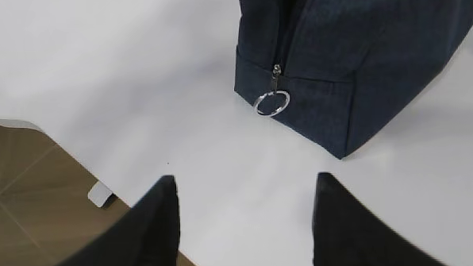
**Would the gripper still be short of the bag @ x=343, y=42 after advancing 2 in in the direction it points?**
Yes

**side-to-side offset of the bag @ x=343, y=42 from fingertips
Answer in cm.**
Right: 6.3 cm

